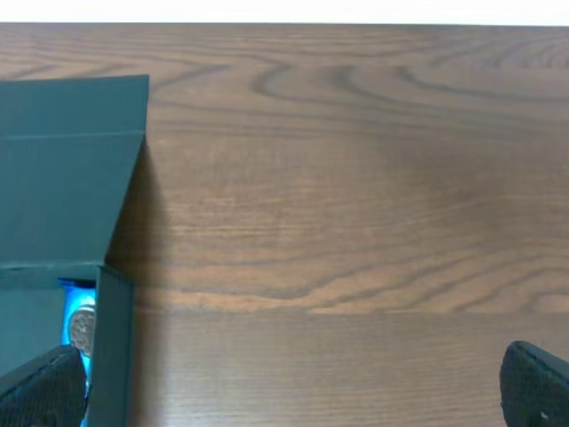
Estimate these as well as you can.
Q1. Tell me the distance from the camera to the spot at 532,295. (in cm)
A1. 42.1

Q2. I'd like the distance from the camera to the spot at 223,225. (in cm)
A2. 44.5

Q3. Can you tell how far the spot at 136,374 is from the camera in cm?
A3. 39.6

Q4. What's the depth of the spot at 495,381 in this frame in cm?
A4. 39.4

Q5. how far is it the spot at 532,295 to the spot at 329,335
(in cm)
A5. 20.7

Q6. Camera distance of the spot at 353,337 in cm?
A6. 40.8

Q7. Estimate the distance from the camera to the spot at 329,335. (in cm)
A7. 40.8

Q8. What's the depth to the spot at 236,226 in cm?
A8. 44.4

